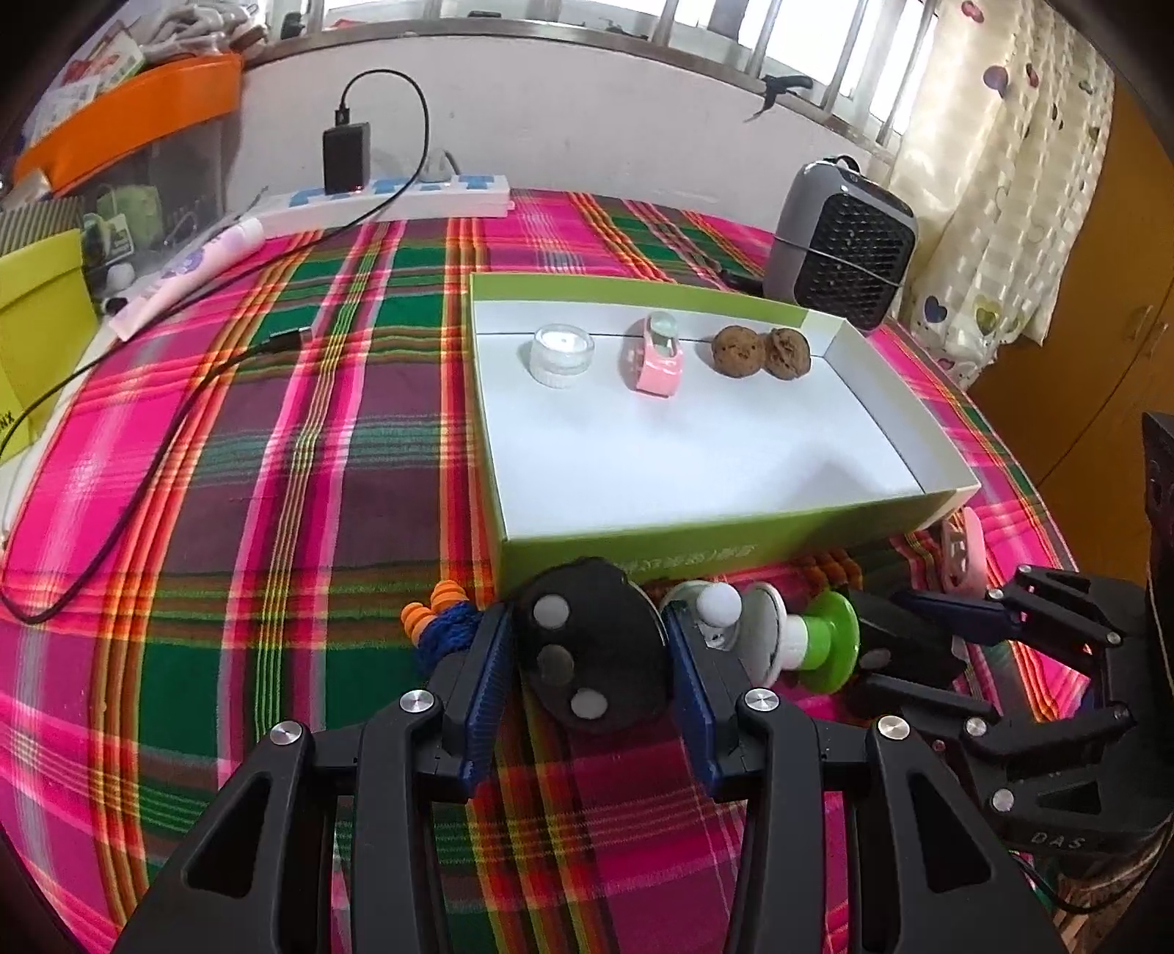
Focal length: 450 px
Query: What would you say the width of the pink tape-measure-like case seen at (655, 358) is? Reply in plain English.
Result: About 2.0 cm across.
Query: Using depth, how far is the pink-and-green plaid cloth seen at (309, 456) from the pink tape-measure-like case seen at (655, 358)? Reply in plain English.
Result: I'd say 15.1 cm.
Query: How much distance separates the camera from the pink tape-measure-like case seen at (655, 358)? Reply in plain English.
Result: Around 19.3 cm.
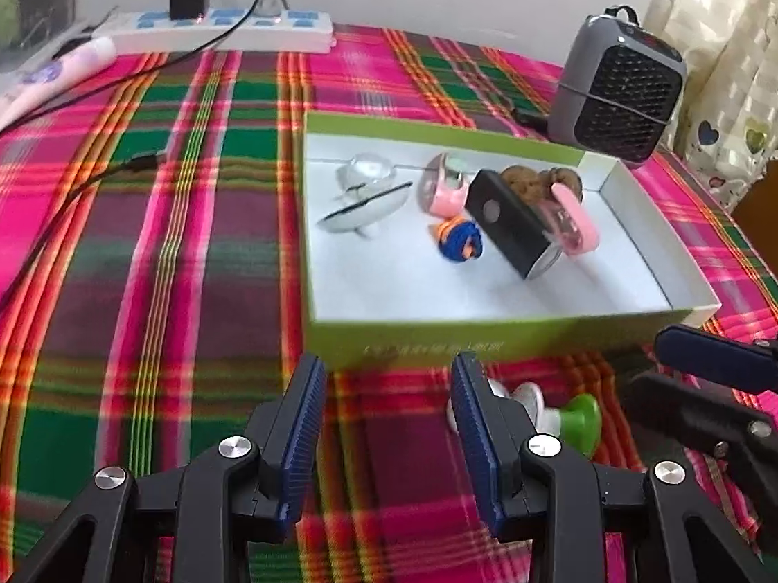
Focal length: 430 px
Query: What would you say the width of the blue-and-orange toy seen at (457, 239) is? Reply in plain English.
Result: About 2.4 cm across.
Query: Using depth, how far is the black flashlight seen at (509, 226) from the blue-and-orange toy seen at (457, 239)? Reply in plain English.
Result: I'd say 3.4 cm.
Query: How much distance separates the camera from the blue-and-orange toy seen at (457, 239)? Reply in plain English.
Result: Around 21.7 cm.
